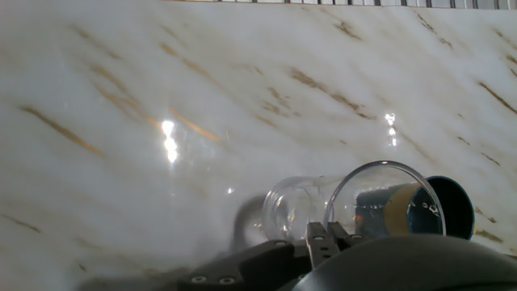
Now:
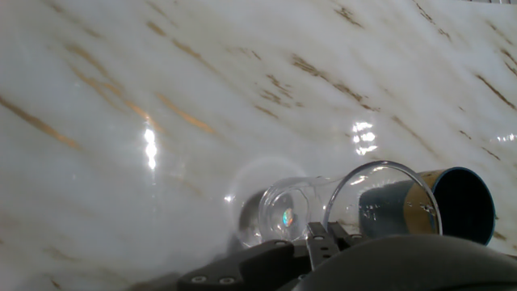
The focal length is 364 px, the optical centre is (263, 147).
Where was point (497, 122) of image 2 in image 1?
[498, 128]
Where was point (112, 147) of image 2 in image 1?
[130, 153]
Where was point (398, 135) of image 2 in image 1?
[394, 141]
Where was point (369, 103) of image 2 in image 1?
[365, 111]
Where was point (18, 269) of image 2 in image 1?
[51, 255]
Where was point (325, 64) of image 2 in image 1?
[324, 76]
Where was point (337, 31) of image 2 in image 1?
[336, 44]
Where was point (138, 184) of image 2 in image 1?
[151, 186]
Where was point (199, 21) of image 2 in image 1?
[207, 41]
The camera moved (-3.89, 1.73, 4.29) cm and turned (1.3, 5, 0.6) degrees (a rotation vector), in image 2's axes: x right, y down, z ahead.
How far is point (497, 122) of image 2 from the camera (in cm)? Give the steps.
In image 1: (498, 128)
Lens distortion: small
With the camera's turn undone = (498, 128) rotated by (-1.3, -5, -0.6) degrees = (455, 135)
Parallax in x = 455 - 497 = -42 px
Pixels from centre = 455 - 263 = 192 px
Depth = (focal length × move right - pixels from centre × move ahead) / parallax = (364 × (-3.89) - 192 × 4.29) / (-42) = (-1415.96 - 823.68) / (-42) = -2239.64 / (-42) = 53.3 cm
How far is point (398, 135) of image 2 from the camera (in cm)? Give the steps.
In image 1: (394, 141)
Lens distortion: small
With the camera's turn undone = (394, 141) rotated by (-1.3, -5, -0.6) degrees = (359, 148)
Parallax in x = 359 - 398 = -39 px
Pixels from centre = 359 - 263 = 96 px
Depth = (focal length × move right - pixels from centre × move ahead) / parallax = (364 × (-3.89) - 96 × 4.29) / (-39) = (-1415.96 - 411.84) / (-39) = -1827.8 / (-39) = 46.9 cm
